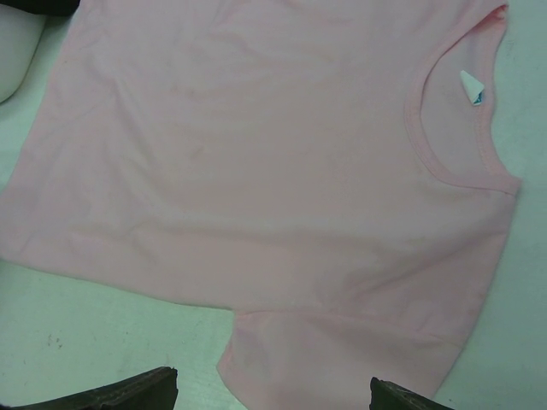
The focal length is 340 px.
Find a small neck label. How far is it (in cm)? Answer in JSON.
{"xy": [471, 88], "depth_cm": 27.6}
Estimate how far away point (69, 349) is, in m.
0.333
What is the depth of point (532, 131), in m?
0.255
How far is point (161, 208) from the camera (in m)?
0.339
